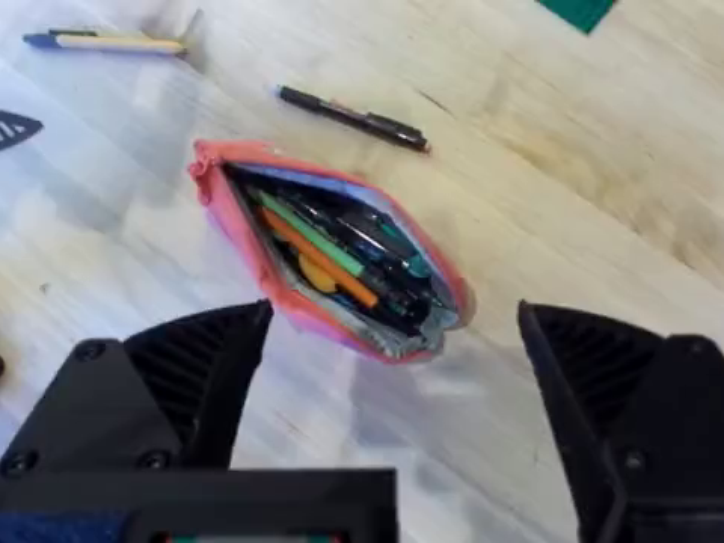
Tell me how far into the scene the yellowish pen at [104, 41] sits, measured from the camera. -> ~485 millimeters.
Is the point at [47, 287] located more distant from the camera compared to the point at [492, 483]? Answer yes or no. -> Yes.
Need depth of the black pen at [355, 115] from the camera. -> ~443 millimeters.
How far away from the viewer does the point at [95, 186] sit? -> ~478 millimeters.
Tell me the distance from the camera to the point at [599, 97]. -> ~422 millimeters.
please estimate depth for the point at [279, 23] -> ~468 millimeters.
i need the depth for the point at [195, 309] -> ~453 millimeters.
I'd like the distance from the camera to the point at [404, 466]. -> ~416 millimeters.
